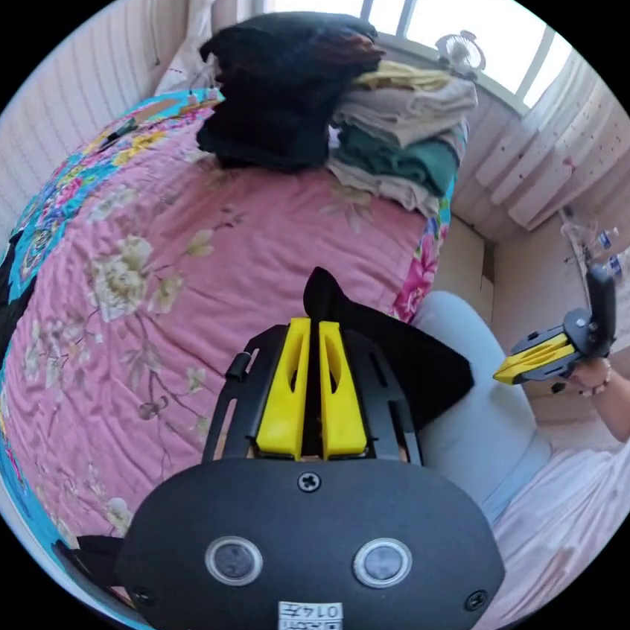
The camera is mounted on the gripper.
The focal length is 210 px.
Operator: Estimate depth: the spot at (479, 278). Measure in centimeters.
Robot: approx. 126.9 centimeters
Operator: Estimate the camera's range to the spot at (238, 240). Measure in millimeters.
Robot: approx. 356 millimeters
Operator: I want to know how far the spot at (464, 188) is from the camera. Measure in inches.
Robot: approx. 46.7 inches
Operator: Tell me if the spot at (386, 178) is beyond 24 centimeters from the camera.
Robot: yes
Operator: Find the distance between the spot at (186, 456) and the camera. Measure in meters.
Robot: approx. 0.241 meters
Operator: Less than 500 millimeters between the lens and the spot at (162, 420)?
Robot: yes
